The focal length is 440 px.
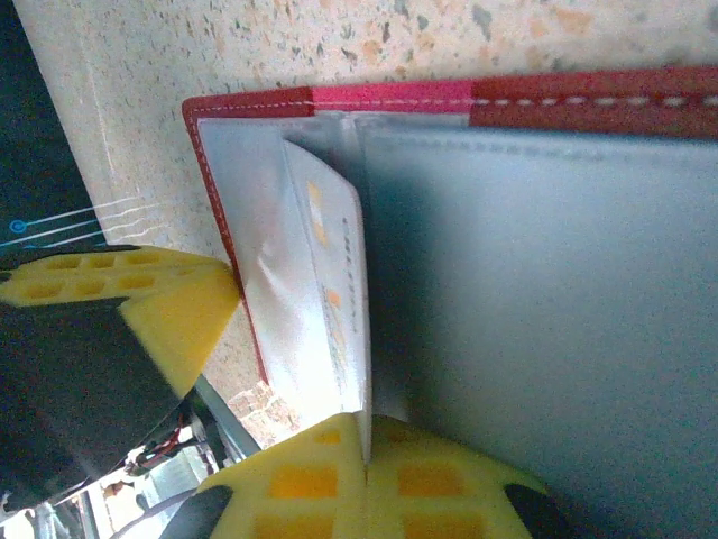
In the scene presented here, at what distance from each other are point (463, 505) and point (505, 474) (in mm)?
10

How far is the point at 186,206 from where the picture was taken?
0.198 meters

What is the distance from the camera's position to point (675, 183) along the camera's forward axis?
42 millimetres

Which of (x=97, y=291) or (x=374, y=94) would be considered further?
(x=97, y=291)

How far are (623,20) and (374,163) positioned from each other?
0.040 meters

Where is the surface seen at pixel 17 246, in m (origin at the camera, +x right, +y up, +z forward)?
(-0.464, 0.037, 0.588)

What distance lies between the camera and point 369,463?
0.070 m

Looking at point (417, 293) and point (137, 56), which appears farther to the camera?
point (137, 56)

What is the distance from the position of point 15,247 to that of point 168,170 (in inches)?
21.25

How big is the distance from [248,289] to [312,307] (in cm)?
4.7

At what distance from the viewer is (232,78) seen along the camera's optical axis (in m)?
0.116

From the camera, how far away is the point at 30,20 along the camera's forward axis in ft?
1.295

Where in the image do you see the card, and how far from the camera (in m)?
[327,282], 0.091 m

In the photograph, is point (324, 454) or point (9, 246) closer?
point (324, 454)

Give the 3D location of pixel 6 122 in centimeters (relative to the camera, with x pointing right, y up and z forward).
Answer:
(-43.9, 18.7, 53.8)

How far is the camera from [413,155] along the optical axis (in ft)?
0.218

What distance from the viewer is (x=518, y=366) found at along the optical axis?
6.4 centimetres

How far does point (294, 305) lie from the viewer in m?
0.120
